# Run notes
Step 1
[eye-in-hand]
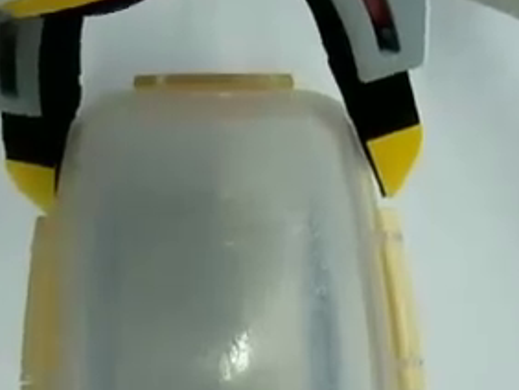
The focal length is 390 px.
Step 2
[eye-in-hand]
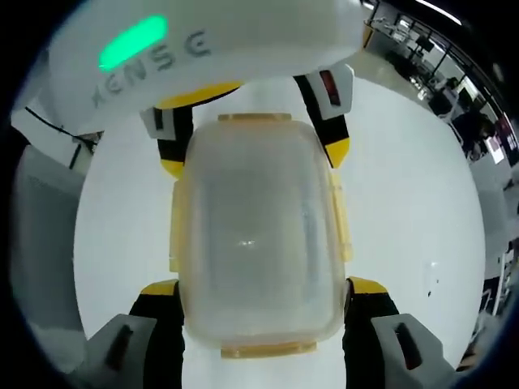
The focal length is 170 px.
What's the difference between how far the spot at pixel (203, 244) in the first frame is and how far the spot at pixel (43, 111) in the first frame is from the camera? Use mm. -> 27
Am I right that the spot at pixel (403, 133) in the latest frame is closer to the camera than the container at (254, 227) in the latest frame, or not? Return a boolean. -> False
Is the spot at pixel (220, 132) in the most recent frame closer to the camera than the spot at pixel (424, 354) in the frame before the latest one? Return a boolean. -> True
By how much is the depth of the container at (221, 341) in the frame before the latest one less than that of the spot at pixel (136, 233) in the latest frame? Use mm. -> 48
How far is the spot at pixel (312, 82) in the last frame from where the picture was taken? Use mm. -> 72
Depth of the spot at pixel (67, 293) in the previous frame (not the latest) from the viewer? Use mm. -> 111
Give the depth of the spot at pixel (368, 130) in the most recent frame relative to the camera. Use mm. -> 237
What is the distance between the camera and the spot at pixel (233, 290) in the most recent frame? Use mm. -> 97
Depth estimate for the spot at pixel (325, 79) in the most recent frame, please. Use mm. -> 69
